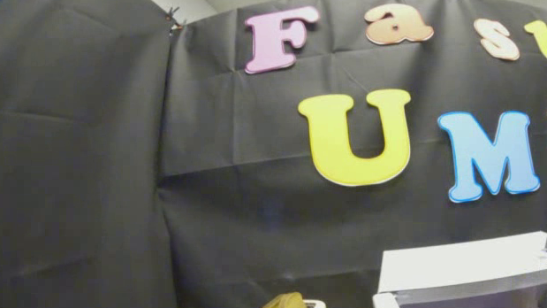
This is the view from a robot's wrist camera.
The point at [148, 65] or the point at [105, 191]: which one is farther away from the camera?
the point at [148, 65]
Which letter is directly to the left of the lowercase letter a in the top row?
The letter F
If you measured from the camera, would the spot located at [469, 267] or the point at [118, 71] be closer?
the spot located at [469, 267]
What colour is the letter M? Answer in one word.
Blue
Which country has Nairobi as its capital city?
Kenya
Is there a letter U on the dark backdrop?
Yes, there is.
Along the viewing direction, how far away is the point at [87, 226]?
60.8 cm
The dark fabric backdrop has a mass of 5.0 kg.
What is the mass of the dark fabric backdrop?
The dark fabric backdrop has a mass of 5.0 kg.
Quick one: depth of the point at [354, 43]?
93.0 cm
